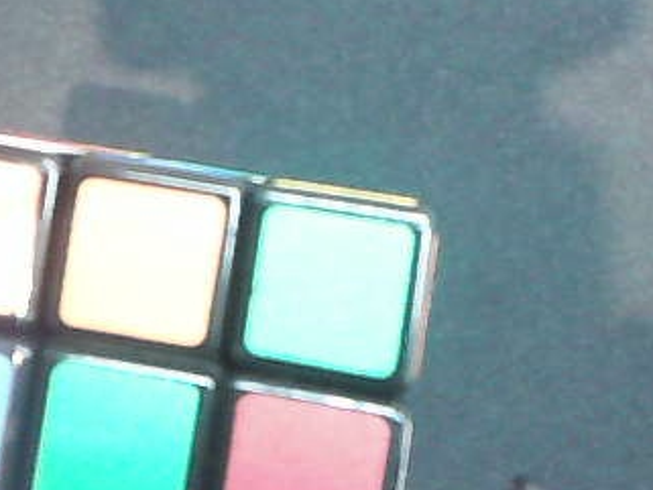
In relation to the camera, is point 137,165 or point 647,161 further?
point 647,161

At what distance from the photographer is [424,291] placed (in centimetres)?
9.4

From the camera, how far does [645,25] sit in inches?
5.70

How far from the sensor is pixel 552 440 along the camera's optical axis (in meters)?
0.150

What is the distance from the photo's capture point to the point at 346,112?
146 mm

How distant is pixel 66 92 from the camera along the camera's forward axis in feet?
0.480

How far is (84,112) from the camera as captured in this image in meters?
0.147

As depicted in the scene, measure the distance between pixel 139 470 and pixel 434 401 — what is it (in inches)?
2.67

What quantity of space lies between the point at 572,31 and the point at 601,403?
0.188ft

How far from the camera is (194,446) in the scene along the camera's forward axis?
92 mm

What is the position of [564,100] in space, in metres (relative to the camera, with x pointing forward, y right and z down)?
(0.146, 0.037, -0.023)

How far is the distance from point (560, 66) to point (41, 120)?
0.083 metres

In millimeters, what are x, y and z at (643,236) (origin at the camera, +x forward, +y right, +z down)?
(147, 48, -2)

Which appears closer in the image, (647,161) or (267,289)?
(267,289)

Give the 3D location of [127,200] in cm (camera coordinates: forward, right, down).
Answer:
(9.1, -2.0, -0.4)

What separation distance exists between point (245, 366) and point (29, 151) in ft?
0.100

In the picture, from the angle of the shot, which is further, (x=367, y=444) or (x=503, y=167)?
(x=503, y=167)

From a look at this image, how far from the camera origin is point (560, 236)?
0.484 feet

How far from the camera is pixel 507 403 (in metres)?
0.150

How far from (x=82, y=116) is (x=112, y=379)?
0.068 metres

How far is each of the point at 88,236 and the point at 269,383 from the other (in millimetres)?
23
